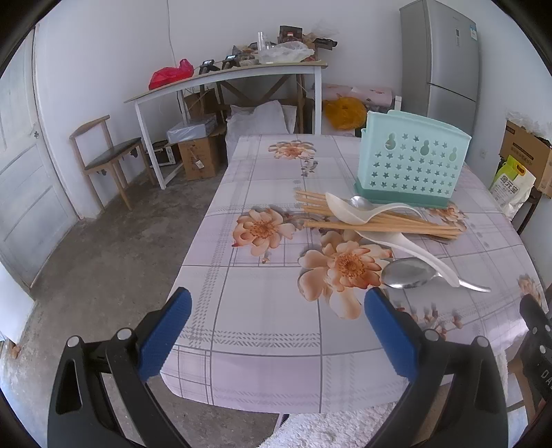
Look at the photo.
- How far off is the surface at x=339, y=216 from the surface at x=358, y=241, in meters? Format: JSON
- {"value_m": 0.040}
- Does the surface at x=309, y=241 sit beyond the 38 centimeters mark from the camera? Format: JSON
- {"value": false}
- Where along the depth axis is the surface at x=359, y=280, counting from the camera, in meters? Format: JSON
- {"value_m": 0.218}
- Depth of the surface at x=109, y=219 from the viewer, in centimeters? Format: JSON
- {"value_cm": 119.3}
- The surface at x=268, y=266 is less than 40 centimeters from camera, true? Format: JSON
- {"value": true}
